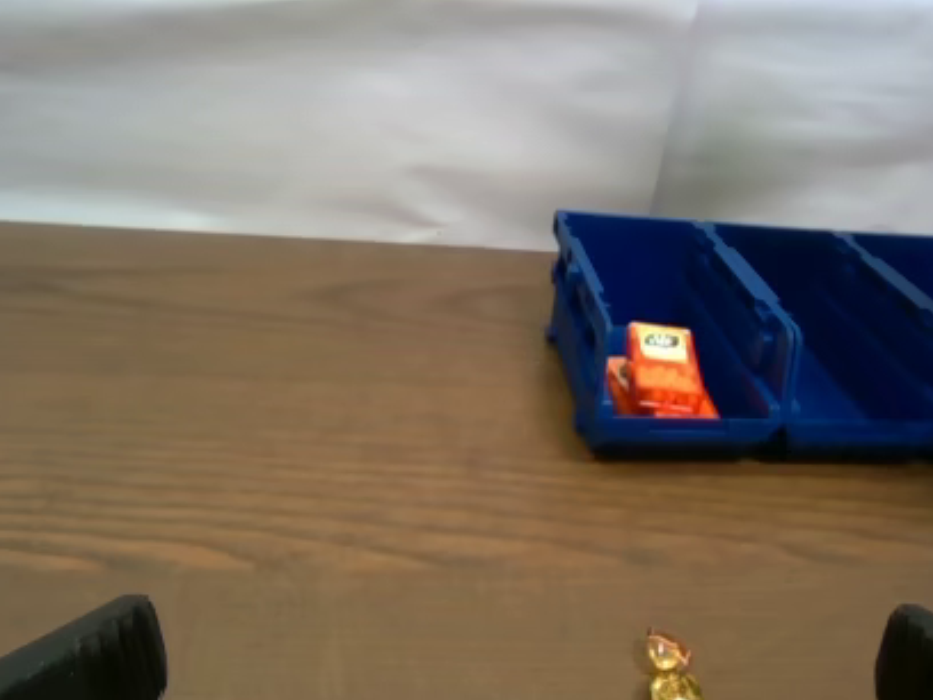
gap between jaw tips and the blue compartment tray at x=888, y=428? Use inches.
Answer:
14.1
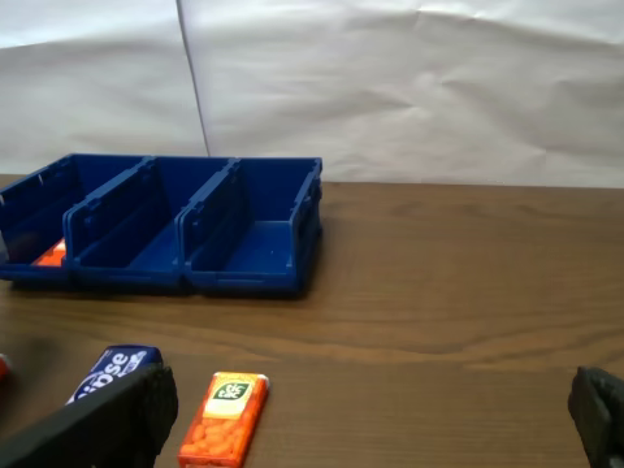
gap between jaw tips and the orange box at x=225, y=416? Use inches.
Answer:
8.1
